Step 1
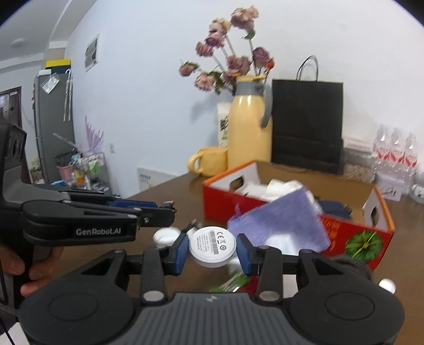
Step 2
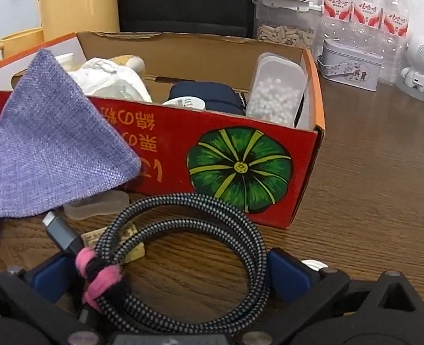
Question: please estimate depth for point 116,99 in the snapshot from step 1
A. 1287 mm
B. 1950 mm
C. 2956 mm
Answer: A

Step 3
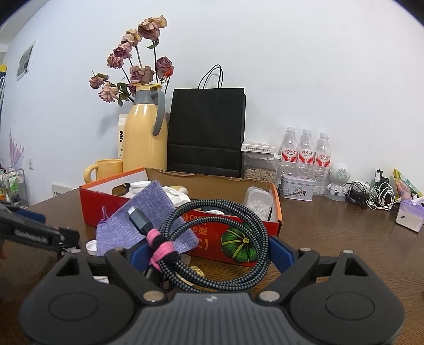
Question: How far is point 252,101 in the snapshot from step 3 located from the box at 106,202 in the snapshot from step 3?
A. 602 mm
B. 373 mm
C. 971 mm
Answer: A

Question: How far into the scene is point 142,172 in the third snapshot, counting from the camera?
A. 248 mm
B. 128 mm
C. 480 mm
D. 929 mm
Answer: C

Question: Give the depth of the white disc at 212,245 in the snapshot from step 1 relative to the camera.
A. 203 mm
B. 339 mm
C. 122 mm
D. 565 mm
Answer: C

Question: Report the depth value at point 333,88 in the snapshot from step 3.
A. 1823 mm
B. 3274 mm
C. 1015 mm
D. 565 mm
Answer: D

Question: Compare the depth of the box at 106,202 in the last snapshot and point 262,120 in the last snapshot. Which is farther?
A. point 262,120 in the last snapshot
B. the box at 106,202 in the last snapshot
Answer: A

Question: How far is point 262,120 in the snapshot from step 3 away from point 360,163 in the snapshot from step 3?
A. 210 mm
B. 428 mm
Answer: B

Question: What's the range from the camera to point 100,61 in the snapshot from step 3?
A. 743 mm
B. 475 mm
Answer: A

